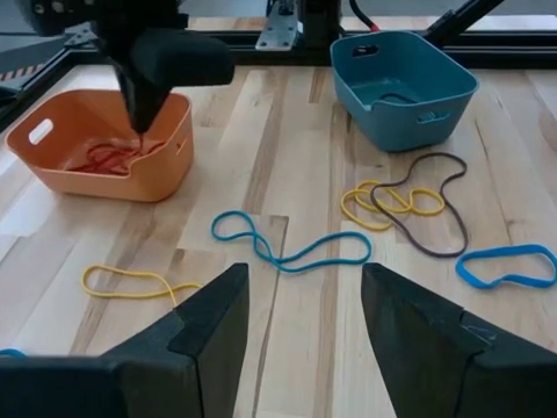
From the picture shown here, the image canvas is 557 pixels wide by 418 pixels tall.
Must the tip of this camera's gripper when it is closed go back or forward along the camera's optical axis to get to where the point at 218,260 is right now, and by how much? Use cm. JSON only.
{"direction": "forward", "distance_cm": 18.5}

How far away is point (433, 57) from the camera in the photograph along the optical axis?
403mm

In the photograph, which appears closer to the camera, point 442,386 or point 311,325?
point 442,386

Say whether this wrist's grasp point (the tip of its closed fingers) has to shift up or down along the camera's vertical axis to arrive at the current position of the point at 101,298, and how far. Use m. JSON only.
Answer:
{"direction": "down", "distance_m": 0.047}

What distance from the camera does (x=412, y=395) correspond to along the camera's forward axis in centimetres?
7.6

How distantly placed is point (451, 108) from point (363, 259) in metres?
0.168

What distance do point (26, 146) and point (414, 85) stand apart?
41.2 centimetres

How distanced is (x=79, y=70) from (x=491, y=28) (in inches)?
23.64

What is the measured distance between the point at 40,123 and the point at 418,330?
1.316 feet

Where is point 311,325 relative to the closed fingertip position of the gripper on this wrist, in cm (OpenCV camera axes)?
(1.4, 5.9, 14.4)

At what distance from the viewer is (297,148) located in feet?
1.276

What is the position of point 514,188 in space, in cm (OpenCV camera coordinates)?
(20.8, -1.8, 33.3)

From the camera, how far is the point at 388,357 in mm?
87

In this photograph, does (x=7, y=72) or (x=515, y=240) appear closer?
(x=515, y=240)

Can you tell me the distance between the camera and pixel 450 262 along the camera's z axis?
0.926 ft

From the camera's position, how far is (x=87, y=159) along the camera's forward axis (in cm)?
38.5

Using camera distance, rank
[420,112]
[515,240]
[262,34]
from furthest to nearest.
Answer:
[262,34] → [420,112] → [515,240]

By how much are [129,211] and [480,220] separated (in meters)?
0.302

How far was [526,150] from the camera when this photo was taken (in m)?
0.369

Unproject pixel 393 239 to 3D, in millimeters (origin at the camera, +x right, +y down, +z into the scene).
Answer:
(92, 24, 300)

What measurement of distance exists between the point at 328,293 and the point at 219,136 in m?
0.222

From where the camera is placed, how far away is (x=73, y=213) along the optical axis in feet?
1.112

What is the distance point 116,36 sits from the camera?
10.22 inches

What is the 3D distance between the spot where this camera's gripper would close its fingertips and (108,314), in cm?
21.1

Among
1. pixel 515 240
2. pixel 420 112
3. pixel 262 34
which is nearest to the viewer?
pixel 515 240

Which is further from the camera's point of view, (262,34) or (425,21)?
(425,21)

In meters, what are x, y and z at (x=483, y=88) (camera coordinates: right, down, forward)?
(0.245, -0.144, 0.452)
